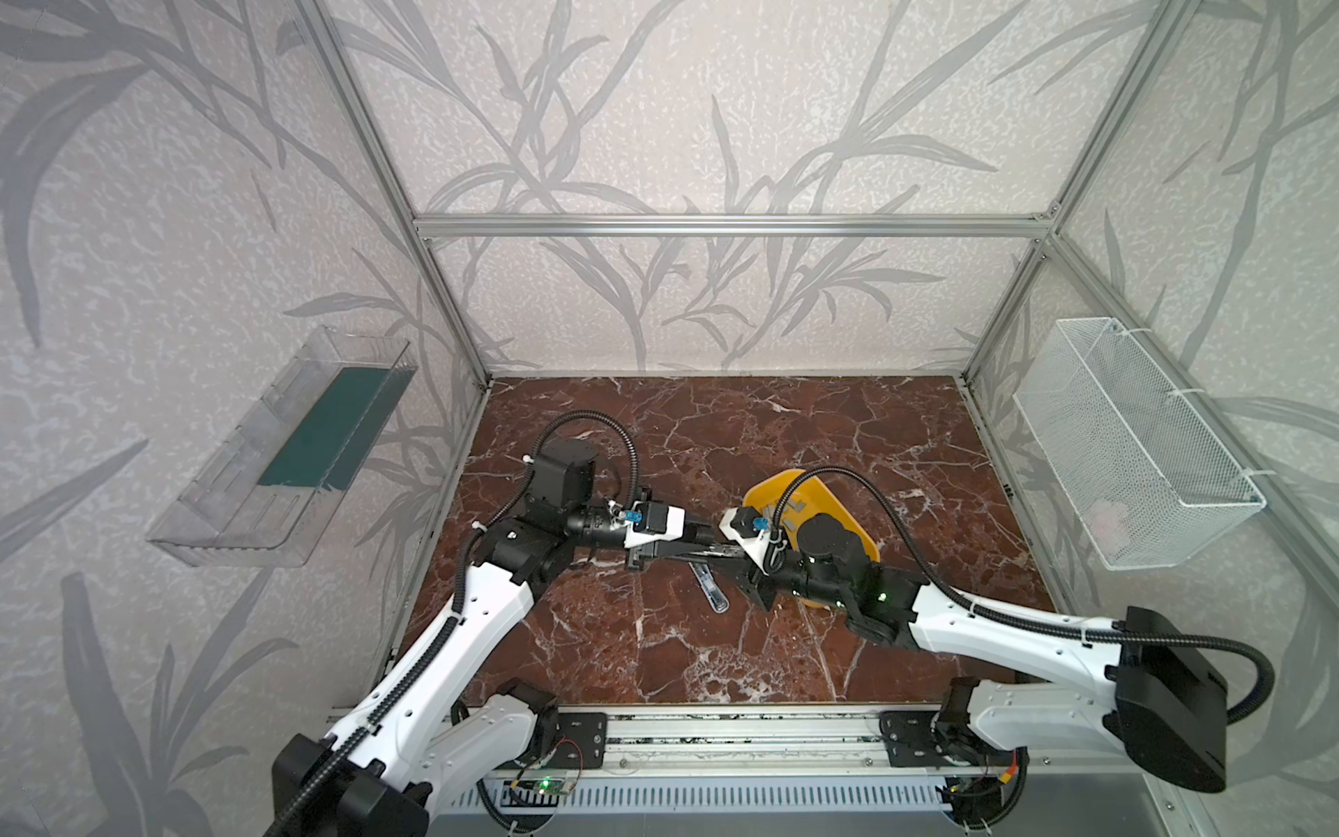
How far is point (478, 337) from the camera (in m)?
1.185
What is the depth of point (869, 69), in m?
0.797
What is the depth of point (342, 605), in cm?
81.1
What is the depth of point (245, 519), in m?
0.630
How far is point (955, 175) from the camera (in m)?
0.921
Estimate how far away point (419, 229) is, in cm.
94.9
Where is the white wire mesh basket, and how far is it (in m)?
(1161, 506), 0.623 m
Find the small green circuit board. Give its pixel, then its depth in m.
(547, 784), 0.723 m
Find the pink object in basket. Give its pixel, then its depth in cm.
(1110, 521), 74.5 cm
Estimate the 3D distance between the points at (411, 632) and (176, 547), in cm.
39.8
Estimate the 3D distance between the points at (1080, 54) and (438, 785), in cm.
124.8
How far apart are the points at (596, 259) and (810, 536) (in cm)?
72.1
